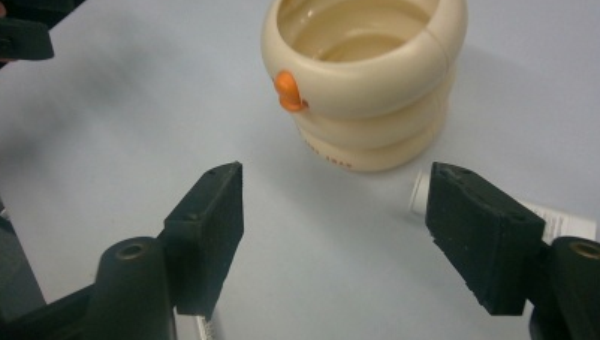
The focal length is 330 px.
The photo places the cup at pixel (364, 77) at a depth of 13.6 centimetres.
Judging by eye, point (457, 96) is 22.6 centimetres from the camera.
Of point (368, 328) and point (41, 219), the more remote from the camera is point (41, 219).
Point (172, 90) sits 30.6 centimetres from the camera.
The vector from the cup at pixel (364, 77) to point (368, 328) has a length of 13.8 centimetres.
